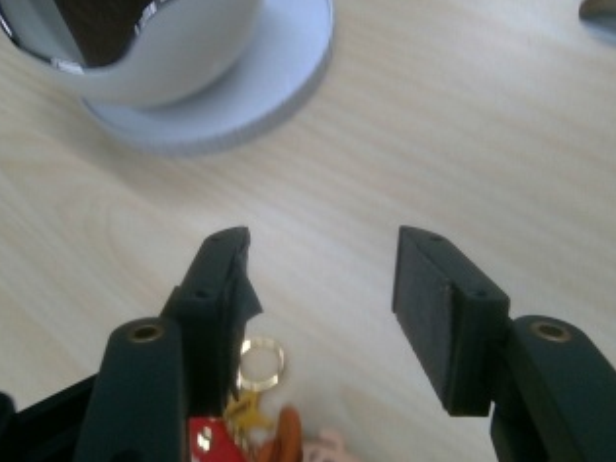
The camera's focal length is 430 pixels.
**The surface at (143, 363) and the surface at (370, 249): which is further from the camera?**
surface at (370, 249)

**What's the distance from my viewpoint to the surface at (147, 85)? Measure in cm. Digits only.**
19.6

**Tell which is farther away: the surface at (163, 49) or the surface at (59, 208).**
surface at (59, 208)

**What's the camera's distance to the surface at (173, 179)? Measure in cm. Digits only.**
23.3

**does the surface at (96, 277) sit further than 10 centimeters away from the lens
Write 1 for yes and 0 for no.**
1

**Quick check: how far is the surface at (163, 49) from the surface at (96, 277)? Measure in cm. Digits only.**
11.9

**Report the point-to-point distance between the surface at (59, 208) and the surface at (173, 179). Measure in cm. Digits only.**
6.9

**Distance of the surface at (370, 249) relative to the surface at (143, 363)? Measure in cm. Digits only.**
15.7

